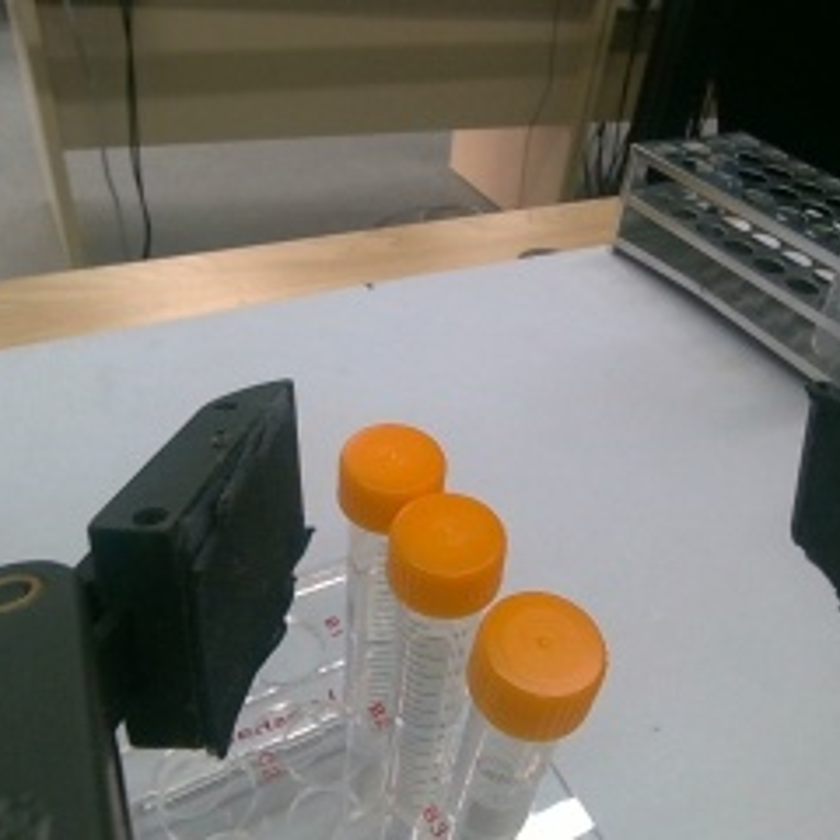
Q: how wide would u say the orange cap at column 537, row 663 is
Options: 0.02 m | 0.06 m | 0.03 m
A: 0.02 m
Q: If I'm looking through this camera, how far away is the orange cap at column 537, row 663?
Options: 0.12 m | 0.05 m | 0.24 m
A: 0.12 m
